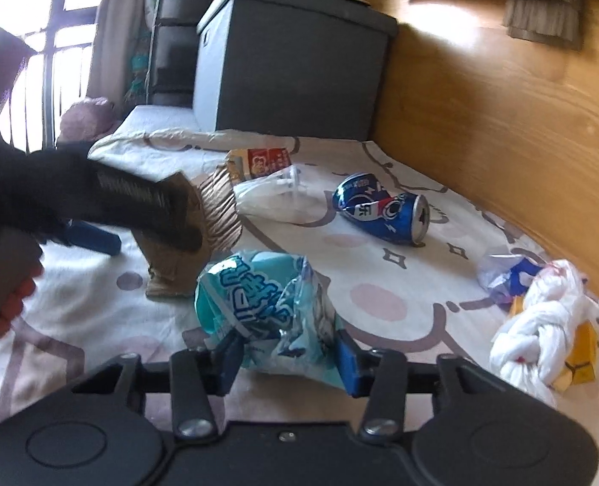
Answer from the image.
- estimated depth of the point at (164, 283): 20.9 cm
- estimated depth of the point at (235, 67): 52.5 cm
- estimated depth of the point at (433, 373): 8.2 cm
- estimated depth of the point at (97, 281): 20.0 cm
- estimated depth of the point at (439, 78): 50.9 cm
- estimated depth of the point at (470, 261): 33.0 cm
